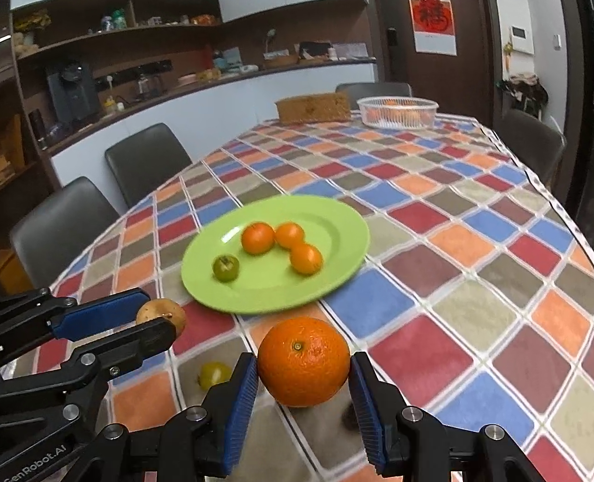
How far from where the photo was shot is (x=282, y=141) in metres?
0.788

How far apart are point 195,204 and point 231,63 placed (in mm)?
2162

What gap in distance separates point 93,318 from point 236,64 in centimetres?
251.6

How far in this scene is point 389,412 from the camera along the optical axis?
7.1 cm

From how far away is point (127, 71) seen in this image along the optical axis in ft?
4.306

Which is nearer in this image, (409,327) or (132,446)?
(132,446)

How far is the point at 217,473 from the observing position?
55mm

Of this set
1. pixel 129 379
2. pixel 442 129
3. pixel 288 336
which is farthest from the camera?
pixel 442 129

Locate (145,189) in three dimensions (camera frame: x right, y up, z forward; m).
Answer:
(-0.606, 0.226, 1.037)

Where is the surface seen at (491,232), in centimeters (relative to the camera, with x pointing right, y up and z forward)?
(24.8, 2.0, 31.0)

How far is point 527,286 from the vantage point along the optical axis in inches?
8.96

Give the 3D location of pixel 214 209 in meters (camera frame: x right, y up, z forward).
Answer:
(-0.139, 0.055, 0.475)

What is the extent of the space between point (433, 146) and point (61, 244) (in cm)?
108.2

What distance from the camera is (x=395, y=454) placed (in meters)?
0.057

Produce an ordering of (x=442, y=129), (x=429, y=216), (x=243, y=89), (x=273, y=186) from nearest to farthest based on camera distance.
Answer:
(x=429, y=216)
(x=273, y=186)
(x=442, y=129)
(x=243, y=89)

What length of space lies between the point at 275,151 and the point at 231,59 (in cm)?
195.6

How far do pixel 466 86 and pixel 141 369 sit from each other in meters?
2.544

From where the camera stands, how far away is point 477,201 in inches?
14.84

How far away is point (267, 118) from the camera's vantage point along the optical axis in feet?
6.638

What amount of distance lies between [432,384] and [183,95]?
1609 millimetres

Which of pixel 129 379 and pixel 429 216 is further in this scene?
pixel 429 216

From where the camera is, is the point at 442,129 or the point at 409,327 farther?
the point at 442,129

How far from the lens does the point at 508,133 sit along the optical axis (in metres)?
0.612
